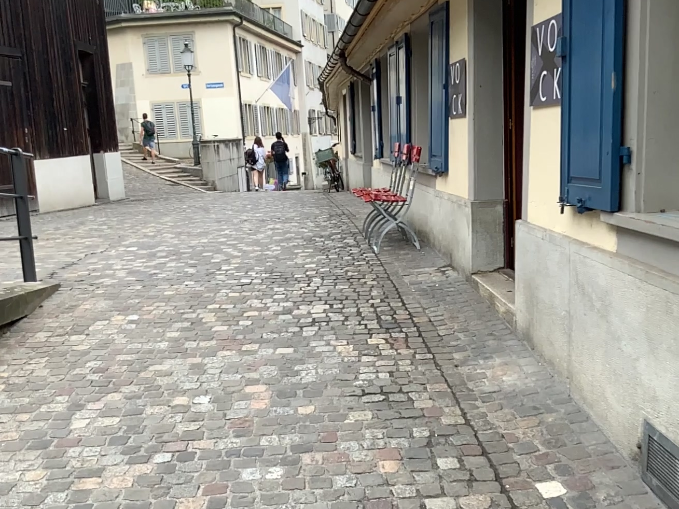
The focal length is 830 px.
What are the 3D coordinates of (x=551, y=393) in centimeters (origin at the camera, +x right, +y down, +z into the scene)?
(94, 62, 364)

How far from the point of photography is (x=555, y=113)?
366 cm

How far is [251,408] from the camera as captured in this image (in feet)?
12.2

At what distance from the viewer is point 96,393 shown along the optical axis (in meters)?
3.97

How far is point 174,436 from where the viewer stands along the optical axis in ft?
11.3

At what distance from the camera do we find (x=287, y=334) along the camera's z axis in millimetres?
4835

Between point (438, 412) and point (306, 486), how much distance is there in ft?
2.74

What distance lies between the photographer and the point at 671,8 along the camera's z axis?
2.86 meters

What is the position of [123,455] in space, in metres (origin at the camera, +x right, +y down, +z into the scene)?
(-0.86, 0.80, 3.29)

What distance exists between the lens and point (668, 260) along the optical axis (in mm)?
2598

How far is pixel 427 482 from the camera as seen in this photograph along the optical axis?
296 centimetres

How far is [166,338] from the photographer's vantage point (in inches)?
190

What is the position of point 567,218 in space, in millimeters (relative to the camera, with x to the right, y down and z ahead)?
(956, -152, 3469)
